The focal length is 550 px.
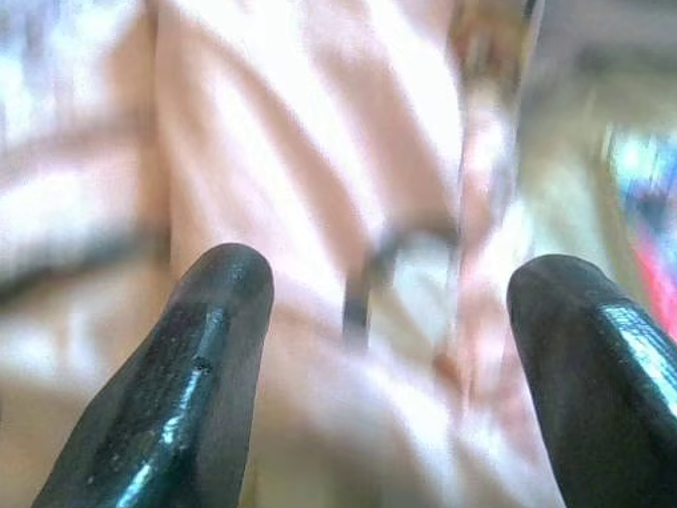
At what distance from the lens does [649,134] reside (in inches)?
12.84

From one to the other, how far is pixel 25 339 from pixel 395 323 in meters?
0.127

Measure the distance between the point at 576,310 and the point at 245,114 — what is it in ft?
0.522

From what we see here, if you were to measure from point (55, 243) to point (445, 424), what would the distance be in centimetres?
15.4

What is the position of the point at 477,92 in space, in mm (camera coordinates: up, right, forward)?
(80, 69, 262)

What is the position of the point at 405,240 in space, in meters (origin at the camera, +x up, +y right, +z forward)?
(0.005, 0.026, 0.210)

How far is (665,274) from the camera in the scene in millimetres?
239

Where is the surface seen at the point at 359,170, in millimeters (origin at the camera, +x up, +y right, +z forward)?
(33, 8, 210)

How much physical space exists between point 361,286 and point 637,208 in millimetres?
163

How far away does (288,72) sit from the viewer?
0.714ft

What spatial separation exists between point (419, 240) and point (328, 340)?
2.27 inches

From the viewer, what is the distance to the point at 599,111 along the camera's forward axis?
339 mm

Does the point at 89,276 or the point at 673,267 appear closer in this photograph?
the point at 89,276

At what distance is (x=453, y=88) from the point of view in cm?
25.6

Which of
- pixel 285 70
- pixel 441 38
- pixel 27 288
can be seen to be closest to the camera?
pixel 27 288

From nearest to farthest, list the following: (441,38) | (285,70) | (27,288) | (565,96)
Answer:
1. (27,288)
2. (285,70)
3. (441,38)
4. (565,96)

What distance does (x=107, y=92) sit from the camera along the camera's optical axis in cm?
25.1

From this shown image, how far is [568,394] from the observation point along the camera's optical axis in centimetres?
7.7

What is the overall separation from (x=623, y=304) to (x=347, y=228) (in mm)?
133

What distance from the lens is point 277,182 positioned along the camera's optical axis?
19.8 cm

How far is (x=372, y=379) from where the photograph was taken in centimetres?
18.4

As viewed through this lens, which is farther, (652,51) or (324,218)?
(652,51)

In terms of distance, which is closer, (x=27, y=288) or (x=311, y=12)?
(x=27, y=288)
